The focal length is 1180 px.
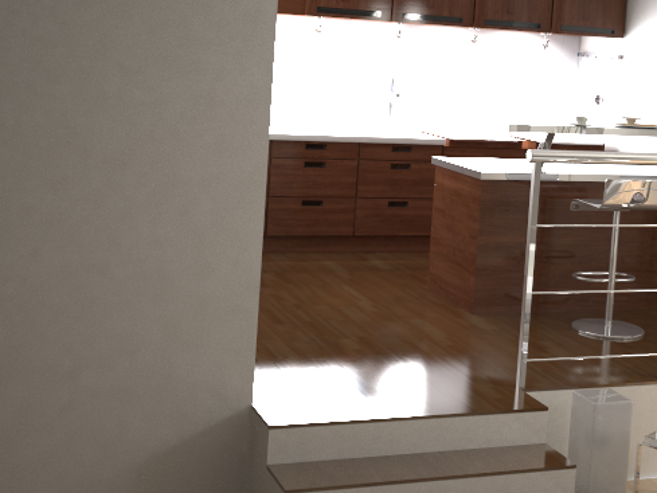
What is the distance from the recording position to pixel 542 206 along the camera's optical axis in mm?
6544

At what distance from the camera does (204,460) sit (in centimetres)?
482

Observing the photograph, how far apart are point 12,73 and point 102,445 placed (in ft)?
4.77

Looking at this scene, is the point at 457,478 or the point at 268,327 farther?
the point at 268,327

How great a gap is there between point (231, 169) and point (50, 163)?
0.68 m

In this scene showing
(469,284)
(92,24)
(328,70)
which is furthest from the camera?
(328,70)

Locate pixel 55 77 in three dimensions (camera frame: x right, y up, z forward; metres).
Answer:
(-1.00, 0.62, 4.34)

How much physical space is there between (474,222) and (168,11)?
261cm

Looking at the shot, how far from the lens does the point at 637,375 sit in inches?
218

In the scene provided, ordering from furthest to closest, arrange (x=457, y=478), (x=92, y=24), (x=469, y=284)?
(x=469, y=284), (x=457, y=478), (x=92, y=24)

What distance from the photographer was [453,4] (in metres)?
7.95

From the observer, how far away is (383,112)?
27.5 feet

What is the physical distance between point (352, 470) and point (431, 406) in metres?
0.50

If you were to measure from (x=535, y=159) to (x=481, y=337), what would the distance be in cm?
131

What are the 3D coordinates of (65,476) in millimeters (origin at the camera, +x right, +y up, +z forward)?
(-983, -848, 4654)

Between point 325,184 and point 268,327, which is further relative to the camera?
point 325,184

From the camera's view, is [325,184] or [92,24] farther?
[325,184]

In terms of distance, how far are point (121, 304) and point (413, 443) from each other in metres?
1.28

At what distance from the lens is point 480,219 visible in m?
6.44

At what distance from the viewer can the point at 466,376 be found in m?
5.37

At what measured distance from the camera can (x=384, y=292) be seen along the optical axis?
6960 mm

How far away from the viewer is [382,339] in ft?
19.4

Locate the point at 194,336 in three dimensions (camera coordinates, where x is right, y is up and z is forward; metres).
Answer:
(-0.52, -0.34, 4.71)
